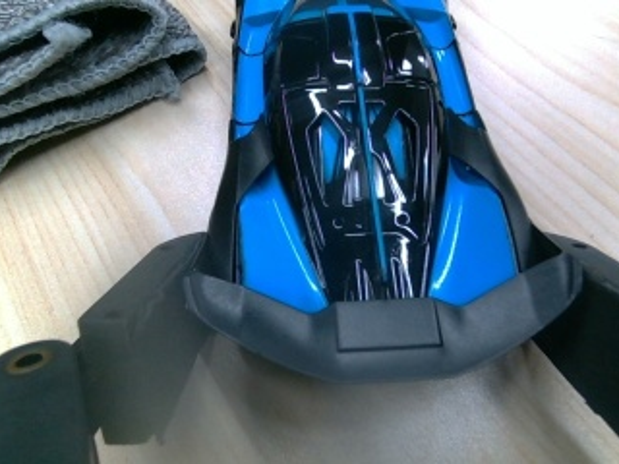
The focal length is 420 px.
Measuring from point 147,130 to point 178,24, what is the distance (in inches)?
1.45

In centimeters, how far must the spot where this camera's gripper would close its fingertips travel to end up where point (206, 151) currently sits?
5.8

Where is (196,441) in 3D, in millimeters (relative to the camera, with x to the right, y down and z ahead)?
(-24, 45, 92)

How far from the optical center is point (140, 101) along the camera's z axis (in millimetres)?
139

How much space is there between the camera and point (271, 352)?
0.203 feet

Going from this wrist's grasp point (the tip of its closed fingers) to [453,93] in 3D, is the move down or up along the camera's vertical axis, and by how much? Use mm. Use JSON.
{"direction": "up", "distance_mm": 40}

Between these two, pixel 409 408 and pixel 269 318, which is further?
pixel 409 408

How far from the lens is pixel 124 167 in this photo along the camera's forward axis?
13.0cm

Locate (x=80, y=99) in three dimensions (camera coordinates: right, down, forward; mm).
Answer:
(-69, -40, 130)

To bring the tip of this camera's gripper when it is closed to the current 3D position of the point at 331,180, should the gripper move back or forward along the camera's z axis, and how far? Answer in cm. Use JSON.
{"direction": "back", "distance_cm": 3.1}

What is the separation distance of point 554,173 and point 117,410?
0.406 ft

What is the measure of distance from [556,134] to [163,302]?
0.124 m

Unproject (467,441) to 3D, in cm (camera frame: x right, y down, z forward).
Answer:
(3.4, 4.5, 8.8)

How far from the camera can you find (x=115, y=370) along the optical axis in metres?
0.062

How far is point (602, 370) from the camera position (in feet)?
0.218

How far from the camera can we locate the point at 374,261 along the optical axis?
0.234 ft

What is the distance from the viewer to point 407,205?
0.079 meters

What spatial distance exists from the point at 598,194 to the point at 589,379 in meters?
0.069

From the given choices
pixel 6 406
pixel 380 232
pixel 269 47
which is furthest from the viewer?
pixel 269 47

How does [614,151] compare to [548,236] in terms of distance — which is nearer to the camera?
[548,236]

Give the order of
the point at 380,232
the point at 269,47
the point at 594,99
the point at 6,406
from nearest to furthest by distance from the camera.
the point at 6,406 < the point at 380,232 < the point at 269,47 < the point at 594,99

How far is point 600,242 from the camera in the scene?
10.9 centimetres

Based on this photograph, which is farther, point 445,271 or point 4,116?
point 4,116

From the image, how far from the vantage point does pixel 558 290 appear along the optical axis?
6.5cm

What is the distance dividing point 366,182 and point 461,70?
0.163 ft

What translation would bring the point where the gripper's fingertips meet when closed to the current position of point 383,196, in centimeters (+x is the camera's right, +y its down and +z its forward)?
(0.0, -1.3, -3.2)

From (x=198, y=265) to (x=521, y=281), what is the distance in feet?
0.180
